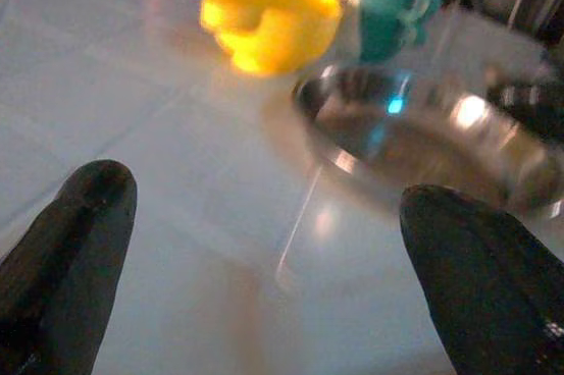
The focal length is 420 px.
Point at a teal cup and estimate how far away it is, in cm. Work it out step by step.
Location: (399, 0)
Edges: (359, 7), (439, 7)
Apparent span = 439 - 359 = 80 px
Actual span ≈ 6.6 cm
Distance from the camera = focal length × actual span / apparent span = 420 × 6.6 / 80 = 34.6 cm
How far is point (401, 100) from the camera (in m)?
0.308
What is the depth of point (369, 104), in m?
0.305
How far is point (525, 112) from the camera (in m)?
0.346
